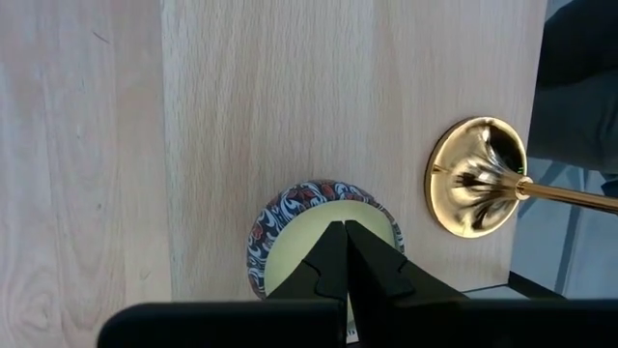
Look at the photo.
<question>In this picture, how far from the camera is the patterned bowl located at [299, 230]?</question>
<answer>Roughly 0.112 metres.</answer>
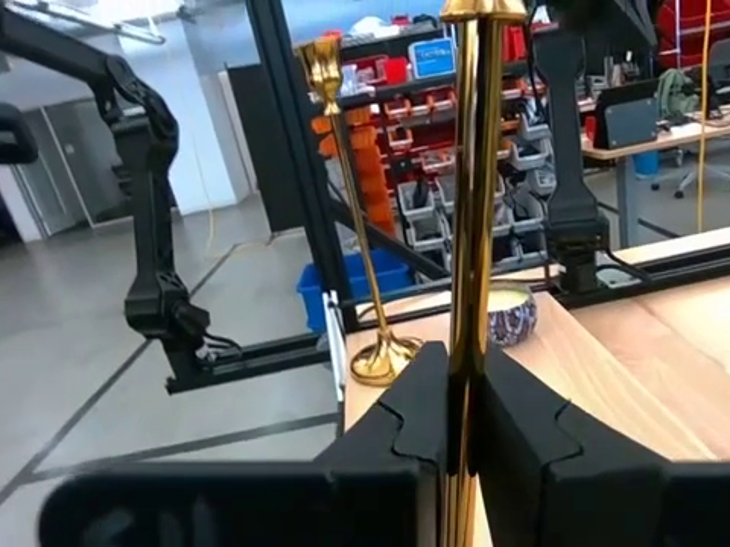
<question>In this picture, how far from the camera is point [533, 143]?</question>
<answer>Roughly 2.169 metres.</answer>
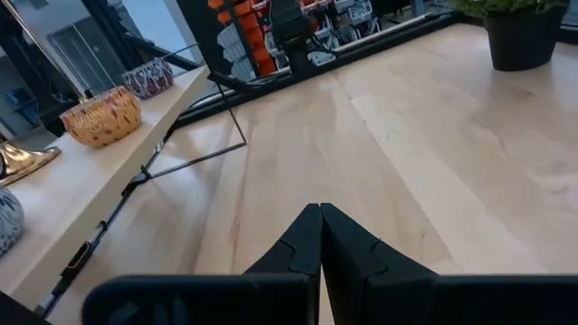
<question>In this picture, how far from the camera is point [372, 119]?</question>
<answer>Roughly 0.432 metres.</answer>
